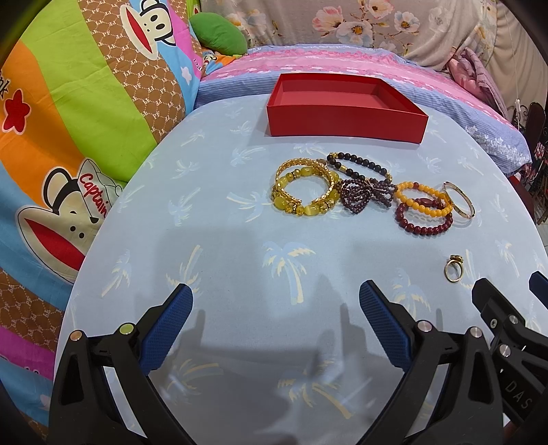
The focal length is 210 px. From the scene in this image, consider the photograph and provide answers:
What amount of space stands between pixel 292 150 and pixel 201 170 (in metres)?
0.122

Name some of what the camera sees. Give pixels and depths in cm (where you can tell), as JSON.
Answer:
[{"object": "pale blue palm-print counter", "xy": [222, 260], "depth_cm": 17.3}, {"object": "purple beaded bow", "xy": [365, 186], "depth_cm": 19.6}, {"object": "empty red shallow cardboard box", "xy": [346, 118], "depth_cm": 25.2}, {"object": "striped cartoon-monkey blanket", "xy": [85, 113]}]

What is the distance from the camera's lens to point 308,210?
19.2cm

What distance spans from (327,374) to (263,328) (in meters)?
0.056

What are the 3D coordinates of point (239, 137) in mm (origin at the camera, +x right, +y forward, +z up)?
(-53, 304, 131)

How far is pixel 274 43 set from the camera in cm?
91.2

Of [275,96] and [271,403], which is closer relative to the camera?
[271,403]

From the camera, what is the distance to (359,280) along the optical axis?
14.8 cm

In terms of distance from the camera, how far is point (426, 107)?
1.221 ft

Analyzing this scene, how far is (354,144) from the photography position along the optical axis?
26.1 cm

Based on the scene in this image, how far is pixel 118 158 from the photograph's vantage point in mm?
271

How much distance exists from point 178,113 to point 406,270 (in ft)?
1.639

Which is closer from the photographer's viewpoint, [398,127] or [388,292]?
[388,292]

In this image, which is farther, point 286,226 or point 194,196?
point 194,196

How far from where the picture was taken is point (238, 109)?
39.0 cm

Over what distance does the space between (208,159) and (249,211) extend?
122 millimetres

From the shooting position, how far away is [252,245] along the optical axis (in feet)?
0.587

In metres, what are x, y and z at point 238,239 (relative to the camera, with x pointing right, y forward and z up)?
(-0.031, 0.185, -0.016)
